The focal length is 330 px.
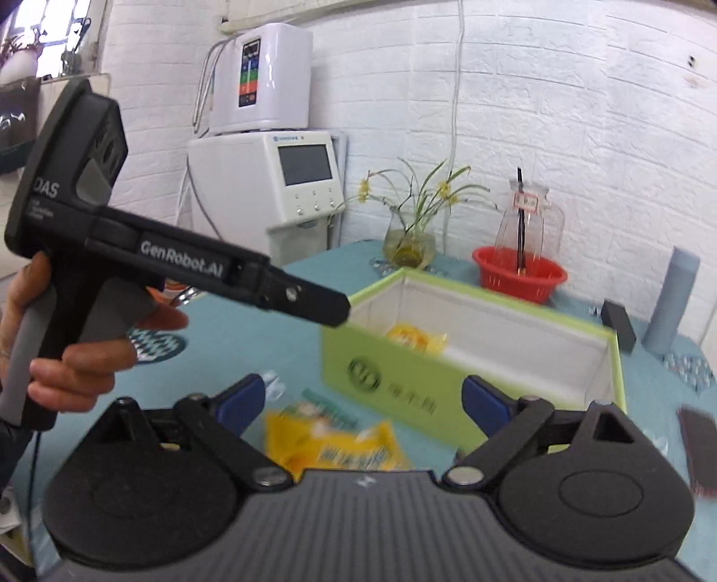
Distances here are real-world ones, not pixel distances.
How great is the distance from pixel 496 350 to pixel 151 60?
3.918 feet

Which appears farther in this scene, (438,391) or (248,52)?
(248,52)

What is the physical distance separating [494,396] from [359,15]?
96.1 centimetres

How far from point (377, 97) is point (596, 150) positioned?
0.529 m

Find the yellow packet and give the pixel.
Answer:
(415, 338)

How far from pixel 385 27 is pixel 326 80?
0.232 meters

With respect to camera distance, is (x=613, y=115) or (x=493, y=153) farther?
(x=493, y=153)

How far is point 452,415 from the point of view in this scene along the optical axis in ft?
0.867

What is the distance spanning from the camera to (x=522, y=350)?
1.217ft

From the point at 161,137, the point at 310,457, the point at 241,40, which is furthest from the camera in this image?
the point at 161,137

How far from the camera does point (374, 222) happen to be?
0.858 meters

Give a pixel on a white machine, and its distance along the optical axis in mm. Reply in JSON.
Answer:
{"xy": [265, 188], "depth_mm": 702}

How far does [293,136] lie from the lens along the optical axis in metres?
0.710

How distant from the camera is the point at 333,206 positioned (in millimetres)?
832

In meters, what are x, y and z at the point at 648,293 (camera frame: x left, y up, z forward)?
(-0.576, 0.010, 0.514)

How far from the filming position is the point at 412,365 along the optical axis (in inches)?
10.67

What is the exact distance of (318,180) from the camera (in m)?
0.783

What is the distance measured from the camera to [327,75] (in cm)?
77.5

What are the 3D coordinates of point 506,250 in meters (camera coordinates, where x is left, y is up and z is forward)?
(-0.265, 0.093, 0.611)
